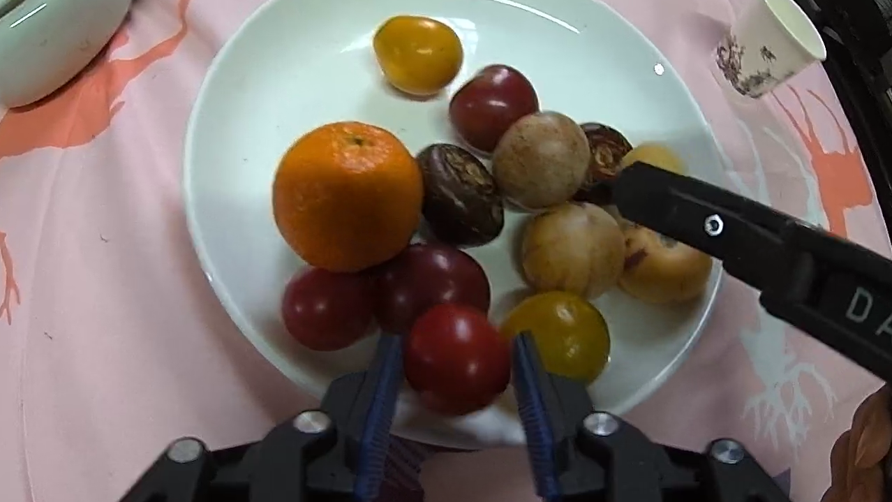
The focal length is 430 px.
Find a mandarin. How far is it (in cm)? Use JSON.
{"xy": [347, 185], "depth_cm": 11.4}
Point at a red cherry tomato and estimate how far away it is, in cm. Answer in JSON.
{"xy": [456, 358], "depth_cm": 11.0}
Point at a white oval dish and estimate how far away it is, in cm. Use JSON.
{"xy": [297, 68], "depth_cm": 18.8}
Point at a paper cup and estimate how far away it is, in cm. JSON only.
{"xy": [774, 40], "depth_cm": 20.8}
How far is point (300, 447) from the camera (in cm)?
6.7
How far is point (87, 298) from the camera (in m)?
0.138
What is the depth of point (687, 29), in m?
0.282
